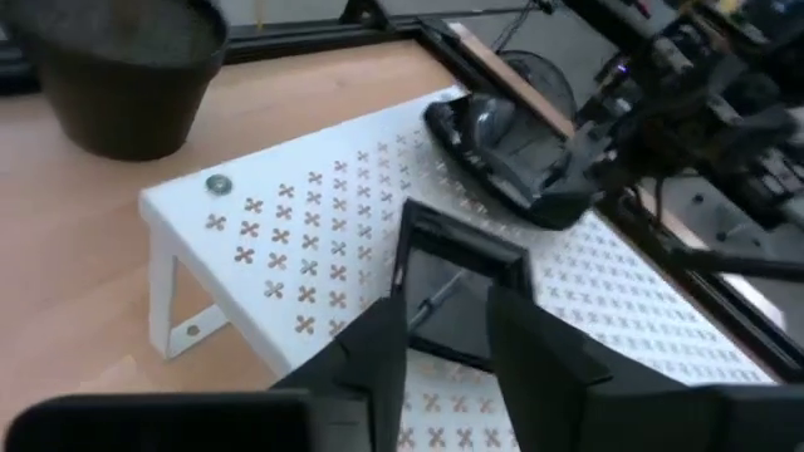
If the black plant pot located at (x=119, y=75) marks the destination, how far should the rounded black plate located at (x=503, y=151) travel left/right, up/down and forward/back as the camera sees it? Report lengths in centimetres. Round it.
left 21cm, up 4cm, forward 0cm
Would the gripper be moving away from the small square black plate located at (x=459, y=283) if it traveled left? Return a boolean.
true
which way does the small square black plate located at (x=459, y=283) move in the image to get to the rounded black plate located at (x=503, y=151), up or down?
up
